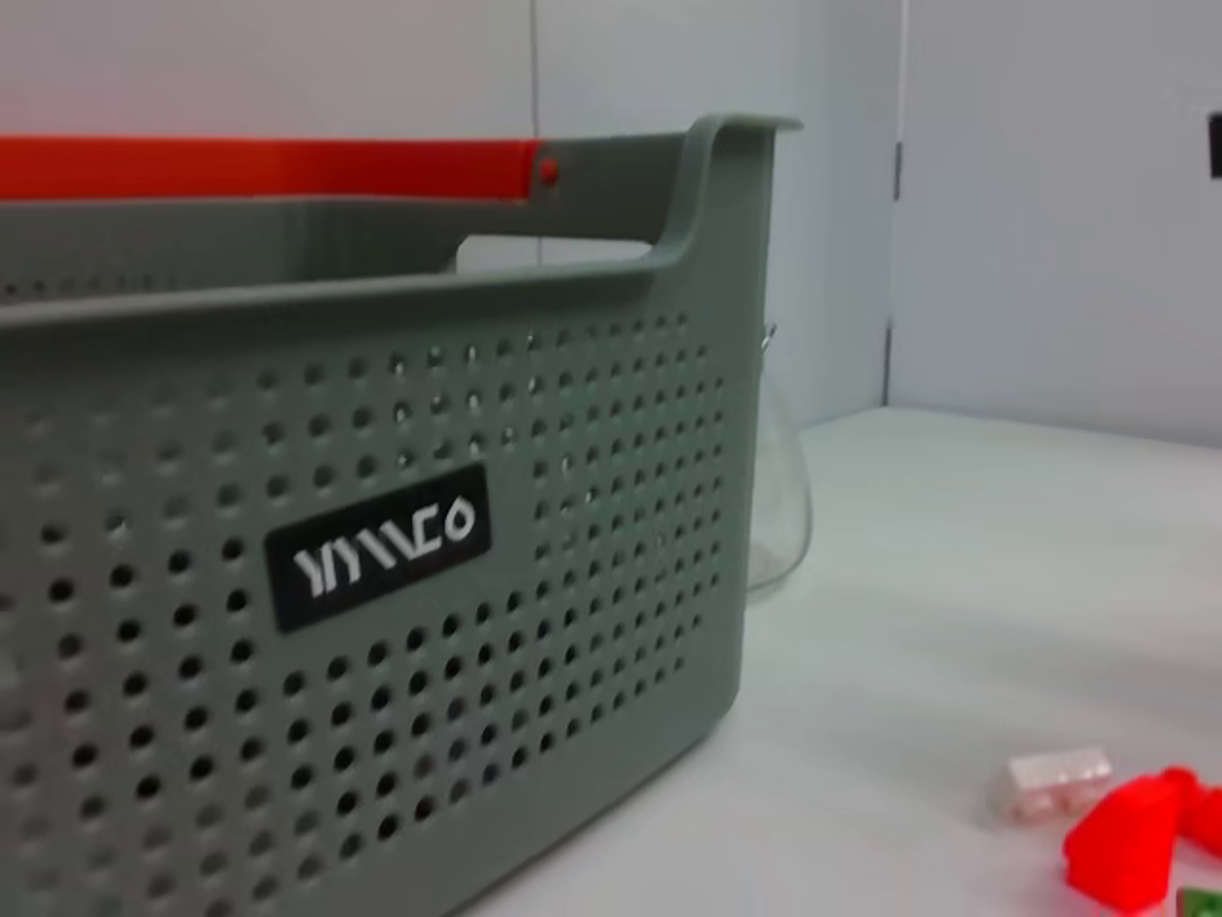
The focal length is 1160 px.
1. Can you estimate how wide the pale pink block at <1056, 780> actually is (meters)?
0.017 meters
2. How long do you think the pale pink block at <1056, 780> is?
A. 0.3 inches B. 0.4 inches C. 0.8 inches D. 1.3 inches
D
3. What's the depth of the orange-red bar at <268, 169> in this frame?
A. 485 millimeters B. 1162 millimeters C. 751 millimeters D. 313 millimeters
A
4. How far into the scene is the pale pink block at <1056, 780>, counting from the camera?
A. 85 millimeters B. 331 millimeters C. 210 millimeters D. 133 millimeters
B
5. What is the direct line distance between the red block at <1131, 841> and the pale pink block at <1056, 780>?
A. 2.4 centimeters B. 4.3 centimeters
B
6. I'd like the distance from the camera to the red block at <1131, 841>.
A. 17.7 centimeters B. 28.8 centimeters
B
